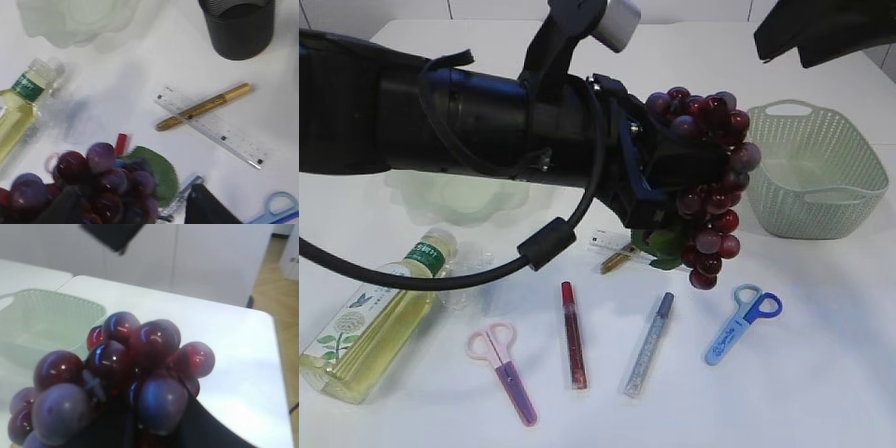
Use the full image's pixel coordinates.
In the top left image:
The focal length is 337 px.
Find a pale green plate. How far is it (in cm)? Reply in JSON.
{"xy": [86, 2], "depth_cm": 56.5}
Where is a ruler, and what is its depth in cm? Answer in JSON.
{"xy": [213, 131], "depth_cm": 42.9}
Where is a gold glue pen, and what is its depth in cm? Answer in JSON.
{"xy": [202, 106], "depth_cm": 43.4}
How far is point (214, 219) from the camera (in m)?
0.093
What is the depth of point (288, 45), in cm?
42.7
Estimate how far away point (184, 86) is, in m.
0.463
